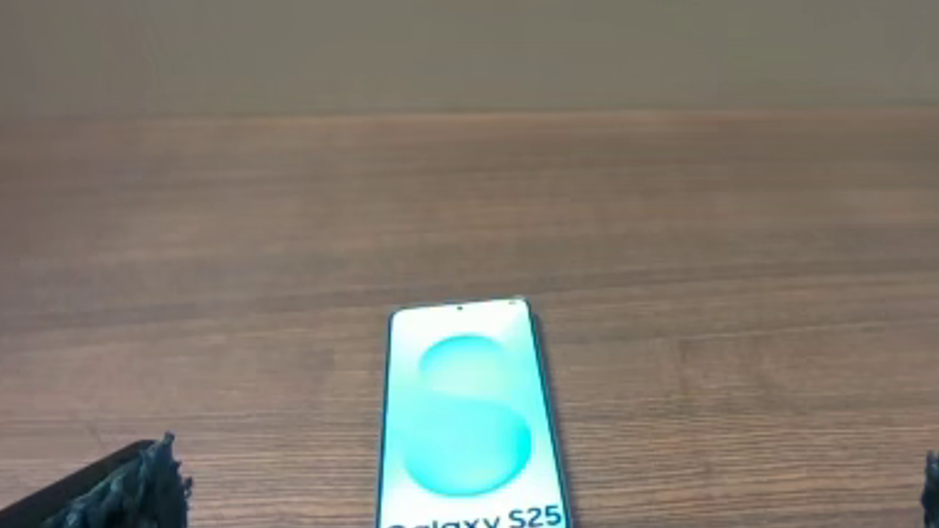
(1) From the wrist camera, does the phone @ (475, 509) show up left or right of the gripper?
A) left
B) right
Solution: A)
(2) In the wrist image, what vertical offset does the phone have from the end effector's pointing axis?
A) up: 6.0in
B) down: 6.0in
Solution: B)
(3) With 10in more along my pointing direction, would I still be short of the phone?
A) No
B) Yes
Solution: A)
